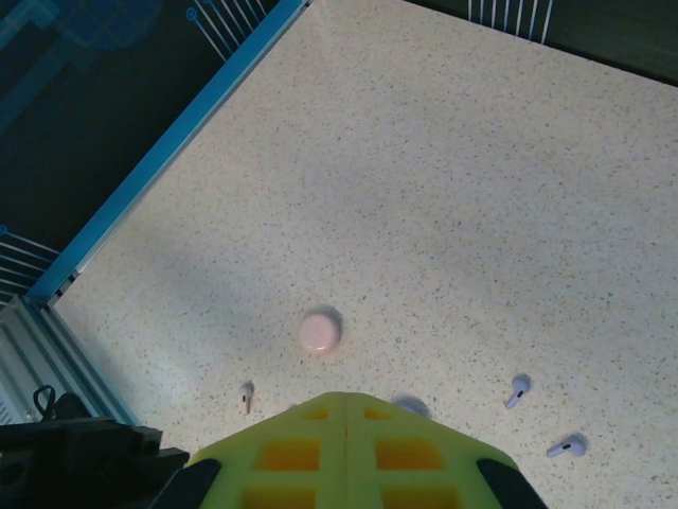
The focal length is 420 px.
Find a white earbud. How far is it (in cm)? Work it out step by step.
Position in the image: (521, 384)
Endpoints: (506, 401), (528, 377)
Span in pixels = sqrt((528 - 506)^2 + (401 - 377)^2) = 33 px
Real span: about 3.3 cm
Distance = focal length * real span / span in pixels = 420 * 3.3 / 33 = 42.0 cm
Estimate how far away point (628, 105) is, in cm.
47.7
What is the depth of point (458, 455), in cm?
6.3
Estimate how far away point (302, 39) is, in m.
0.67
